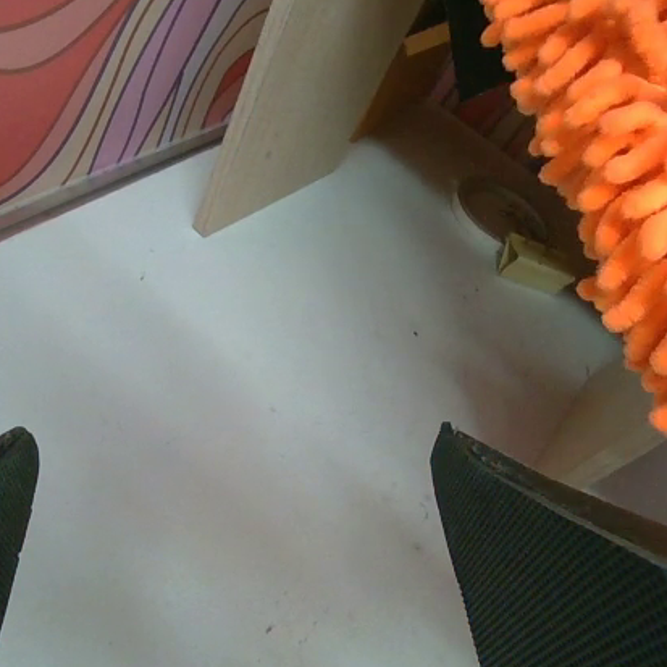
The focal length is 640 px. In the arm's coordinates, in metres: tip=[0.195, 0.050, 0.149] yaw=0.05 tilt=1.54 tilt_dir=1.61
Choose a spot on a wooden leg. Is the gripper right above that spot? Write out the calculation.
Wooden leg: pixel (331, 31)
Going straight down, the gripper lands at: (124, 615)
Error right in the image: about 0.056 m
Error up in the image: about 0.262 m
Image right, in the arm's axes = (cos(yaw), sin(yaw)) = (cos(0.05), sin(0.05)) = (0.999, 0.050)
Image up, in the arm's axes = (-sin(yaw), cos(yaw)) = (-0.050, 0.999)
Move = error right * image right + error up * image up = 0.056 * (0.999, 0.050) + 0.262 * (-0.050, 0.999) = (0.043, 0.265) m
Target = tip + move = (0.195, 0.050) + (0.043, 0.265) = (0.238, 0.315) m
Length of the move = sqrt(0.043^2 + 0.265^2) = 0.268 m
Lined up (within 0.02 m)? 0.268 >= 0.02, so no
